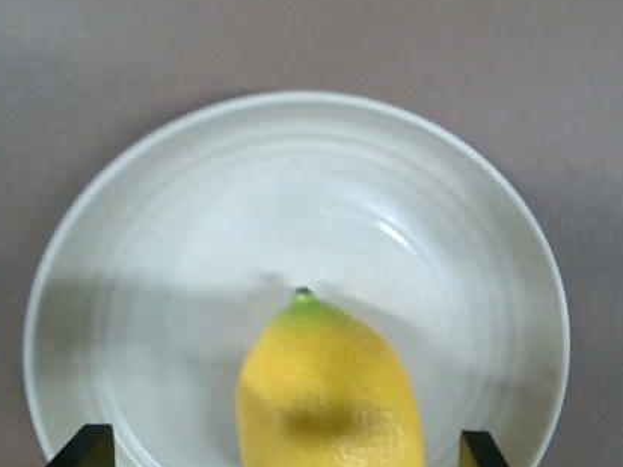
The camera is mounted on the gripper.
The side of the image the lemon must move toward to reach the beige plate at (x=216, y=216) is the left.
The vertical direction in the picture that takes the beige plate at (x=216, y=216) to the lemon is down.
